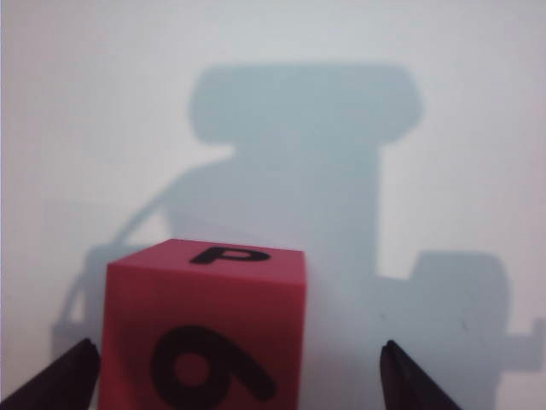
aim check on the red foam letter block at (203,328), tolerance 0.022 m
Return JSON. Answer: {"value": true}
